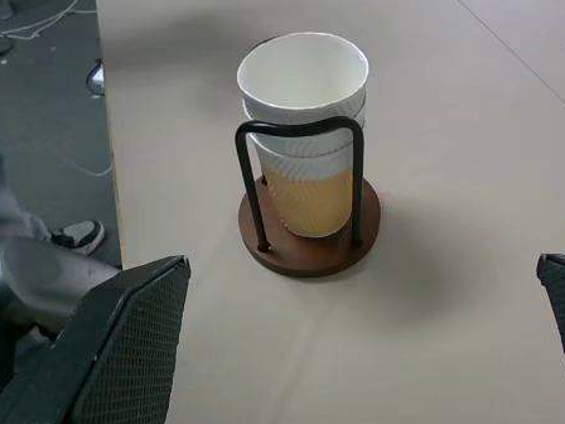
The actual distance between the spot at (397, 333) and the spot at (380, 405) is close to 46 mm.
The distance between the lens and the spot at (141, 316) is 79 mm.
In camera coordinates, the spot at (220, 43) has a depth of 518 mm.
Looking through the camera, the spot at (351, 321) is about 309 mm away.
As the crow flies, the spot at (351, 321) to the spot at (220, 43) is 337 mm.
